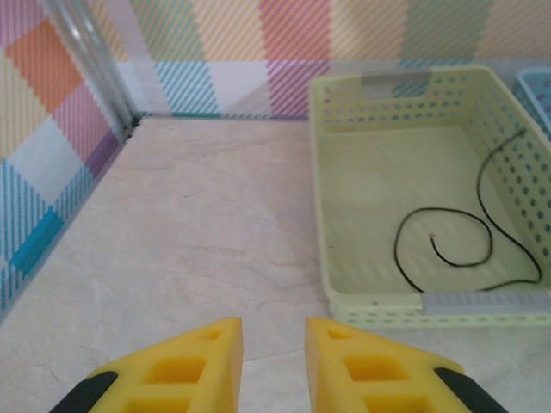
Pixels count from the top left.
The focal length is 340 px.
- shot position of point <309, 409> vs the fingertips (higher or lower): lower
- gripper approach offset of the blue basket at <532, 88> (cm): 32.9
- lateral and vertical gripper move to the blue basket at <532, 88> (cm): right 29.5 / up 2.8
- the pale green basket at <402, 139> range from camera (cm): 43.9
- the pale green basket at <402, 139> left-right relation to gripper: right
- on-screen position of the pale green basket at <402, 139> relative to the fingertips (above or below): above
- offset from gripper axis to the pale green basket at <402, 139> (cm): right 17.2 / down 4.1
